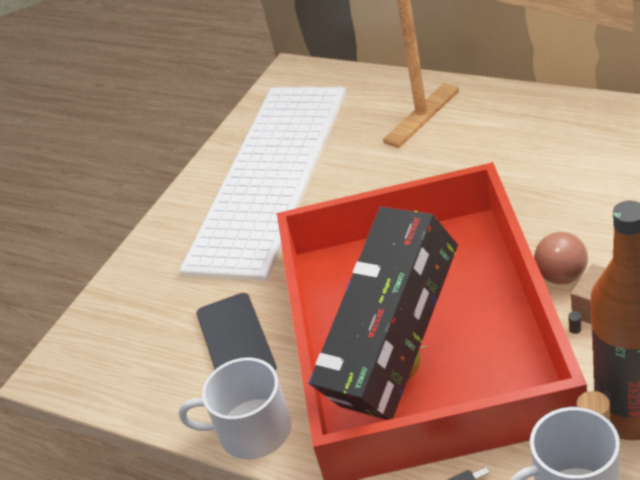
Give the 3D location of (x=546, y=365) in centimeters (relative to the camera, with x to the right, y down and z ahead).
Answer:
(26.6, 14.8, 127.5)

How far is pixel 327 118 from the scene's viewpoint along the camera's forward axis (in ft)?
5.598

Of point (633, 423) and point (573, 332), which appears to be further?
point (573, 332)

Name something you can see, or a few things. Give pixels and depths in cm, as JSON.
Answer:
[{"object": "keyboard", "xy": [264, 185], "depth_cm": 160.6}, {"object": "cap", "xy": [574, 322], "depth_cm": 129.1}]

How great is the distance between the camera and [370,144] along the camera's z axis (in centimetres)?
165.9

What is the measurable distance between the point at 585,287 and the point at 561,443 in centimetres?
23.7

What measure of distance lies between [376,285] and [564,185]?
1.416ft

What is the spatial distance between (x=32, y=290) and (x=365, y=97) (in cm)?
136.7

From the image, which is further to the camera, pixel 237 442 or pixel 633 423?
pixel 237 442

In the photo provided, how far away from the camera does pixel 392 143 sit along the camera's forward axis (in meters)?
1.637

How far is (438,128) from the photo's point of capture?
165.6cm

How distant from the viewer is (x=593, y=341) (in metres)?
1.121

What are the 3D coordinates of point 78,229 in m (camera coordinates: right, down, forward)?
(-0.655, -0.028, 2.942)

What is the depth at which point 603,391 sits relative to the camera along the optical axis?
1.150m

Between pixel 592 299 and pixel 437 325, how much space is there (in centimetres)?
29.9

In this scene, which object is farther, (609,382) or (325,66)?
(325,66)

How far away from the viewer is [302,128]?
169.4cm

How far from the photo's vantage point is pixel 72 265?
2.834 m
